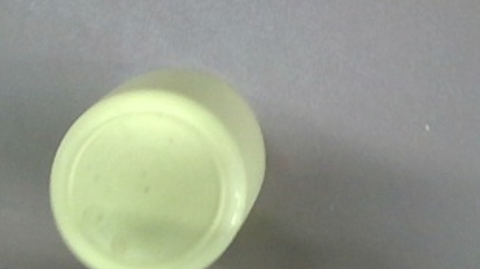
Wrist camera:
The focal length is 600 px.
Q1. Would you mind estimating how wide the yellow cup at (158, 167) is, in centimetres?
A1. Around 5.5 centimetres

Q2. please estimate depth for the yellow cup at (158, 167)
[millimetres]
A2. Around 167 millimetres

